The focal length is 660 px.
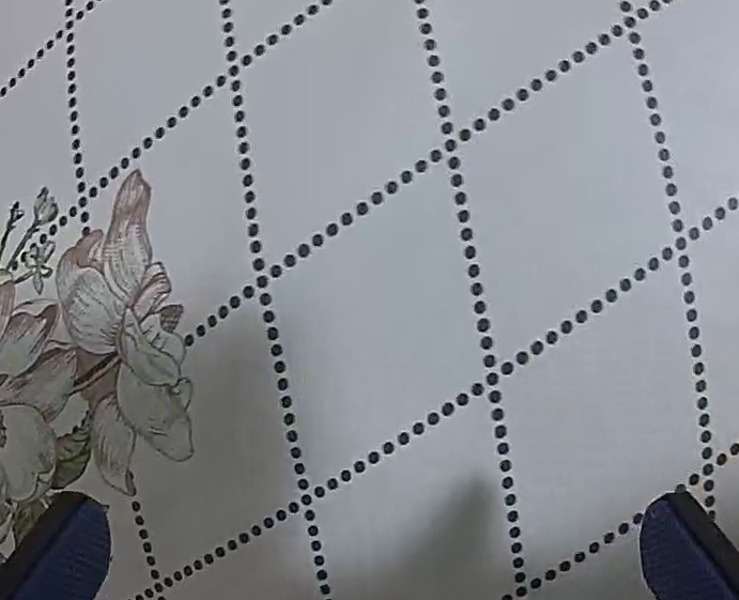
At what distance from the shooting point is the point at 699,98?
162 millimetres

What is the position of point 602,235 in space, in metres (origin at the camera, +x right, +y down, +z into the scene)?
(0.063, -0.017, 0.169)

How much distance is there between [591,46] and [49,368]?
19.6cm

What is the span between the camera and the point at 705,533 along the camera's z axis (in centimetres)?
9.1

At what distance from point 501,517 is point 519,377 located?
0.04 metres

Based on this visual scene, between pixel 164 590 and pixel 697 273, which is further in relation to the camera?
pixel 164 590

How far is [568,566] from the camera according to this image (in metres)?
0.17

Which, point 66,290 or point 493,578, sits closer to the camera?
point 493,578

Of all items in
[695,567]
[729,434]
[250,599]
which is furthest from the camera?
[250,599]

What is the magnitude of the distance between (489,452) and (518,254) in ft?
0.18

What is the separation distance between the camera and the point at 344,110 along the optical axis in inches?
7.09

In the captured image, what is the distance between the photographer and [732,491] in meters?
0.16

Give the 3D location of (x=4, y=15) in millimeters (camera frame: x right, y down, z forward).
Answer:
(-136, -107, 202)

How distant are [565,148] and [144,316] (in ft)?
0.43

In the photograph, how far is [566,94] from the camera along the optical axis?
16.9 cm

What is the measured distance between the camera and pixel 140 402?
0.19 metres

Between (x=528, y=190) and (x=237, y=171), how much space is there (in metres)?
0.08

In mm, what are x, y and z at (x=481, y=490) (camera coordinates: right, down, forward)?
(31, 53, 176)

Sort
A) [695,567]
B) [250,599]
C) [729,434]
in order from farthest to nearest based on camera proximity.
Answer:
[250,599], [729,434], [695,567]

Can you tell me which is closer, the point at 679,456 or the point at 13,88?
the point at 679,456

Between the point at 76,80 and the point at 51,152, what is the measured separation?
0.03 metres

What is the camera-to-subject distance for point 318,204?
0.18 meters

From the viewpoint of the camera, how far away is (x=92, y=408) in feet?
0.65
